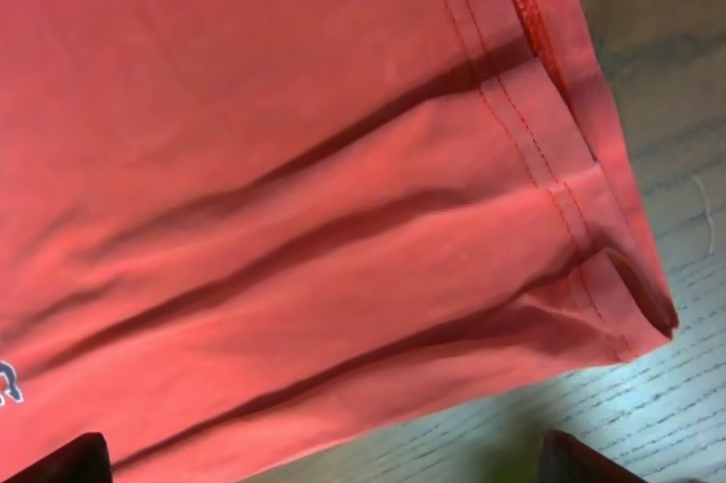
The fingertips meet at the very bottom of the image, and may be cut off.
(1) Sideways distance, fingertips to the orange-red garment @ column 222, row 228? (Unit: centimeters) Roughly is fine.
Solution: 4 cm to the left
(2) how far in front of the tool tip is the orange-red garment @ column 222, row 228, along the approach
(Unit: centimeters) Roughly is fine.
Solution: about 15 cm
